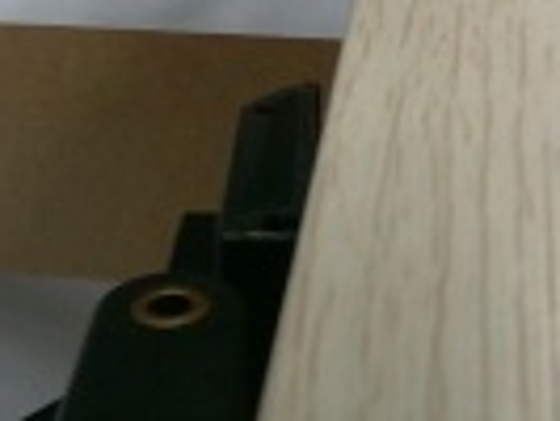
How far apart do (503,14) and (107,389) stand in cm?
4.8

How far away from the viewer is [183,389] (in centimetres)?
7.4

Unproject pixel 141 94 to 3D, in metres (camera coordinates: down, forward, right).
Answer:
(-0.027, 0.209, -0.032)

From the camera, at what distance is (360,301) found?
64 mm

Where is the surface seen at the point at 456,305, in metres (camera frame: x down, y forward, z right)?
(0.006, 0.063, 0.012)

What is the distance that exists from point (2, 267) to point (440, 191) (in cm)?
16.9

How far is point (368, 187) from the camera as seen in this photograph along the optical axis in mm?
71

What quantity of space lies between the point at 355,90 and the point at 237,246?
0.024 metres

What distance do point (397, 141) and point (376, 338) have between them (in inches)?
0.74

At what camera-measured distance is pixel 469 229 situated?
0.221ft

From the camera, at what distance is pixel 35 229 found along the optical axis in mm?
216

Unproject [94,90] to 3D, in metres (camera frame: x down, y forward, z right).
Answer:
(-0.028, 0.211, -0.043)

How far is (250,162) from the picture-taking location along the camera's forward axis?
10.8cm

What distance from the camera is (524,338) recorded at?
0.061 meters

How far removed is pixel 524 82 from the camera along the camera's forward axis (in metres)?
0.078

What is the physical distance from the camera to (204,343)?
0.079m

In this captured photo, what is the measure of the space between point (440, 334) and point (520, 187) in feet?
0.049
